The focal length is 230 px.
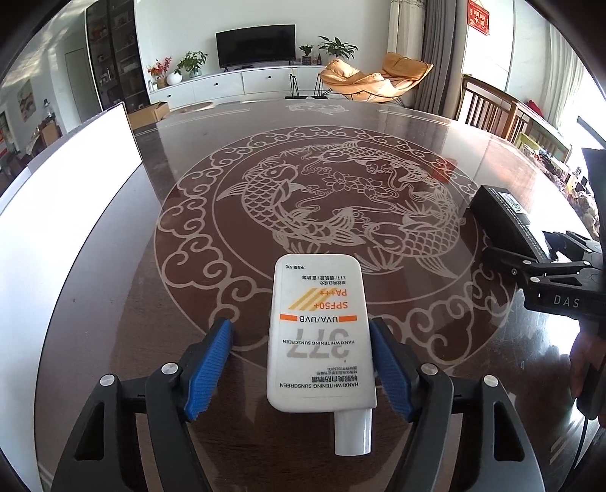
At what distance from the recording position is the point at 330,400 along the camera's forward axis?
79mm

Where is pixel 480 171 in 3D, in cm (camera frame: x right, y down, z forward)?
(27.1, -13.4, 24.3)

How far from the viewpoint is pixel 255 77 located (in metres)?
1.89

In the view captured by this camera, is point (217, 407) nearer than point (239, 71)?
Yes

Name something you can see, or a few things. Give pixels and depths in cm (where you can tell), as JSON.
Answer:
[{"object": "white container wall", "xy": [64, 178]}, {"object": "white sunscreen tube", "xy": [320, 337], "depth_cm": 9.2}, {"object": "dark round table", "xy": [341, 159], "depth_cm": 23.2}]

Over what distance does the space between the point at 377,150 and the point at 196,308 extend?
0.847 ft

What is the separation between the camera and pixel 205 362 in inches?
3.07

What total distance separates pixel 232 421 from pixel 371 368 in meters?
0.07

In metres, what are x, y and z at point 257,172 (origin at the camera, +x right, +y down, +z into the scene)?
(-0.038, -0.089, 0.217)

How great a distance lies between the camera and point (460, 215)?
0.18 meters

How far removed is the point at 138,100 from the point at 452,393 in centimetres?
344.8

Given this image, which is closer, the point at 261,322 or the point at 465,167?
the point at 261,322

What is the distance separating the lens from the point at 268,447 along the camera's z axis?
84 millimetres

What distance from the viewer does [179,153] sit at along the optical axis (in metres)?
0.26

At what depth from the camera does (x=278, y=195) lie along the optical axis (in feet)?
0.63

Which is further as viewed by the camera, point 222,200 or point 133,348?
point 222,200

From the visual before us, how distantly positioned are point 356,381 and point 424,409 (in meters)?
0.04

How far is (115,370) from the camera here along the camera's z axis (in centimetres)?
10.1
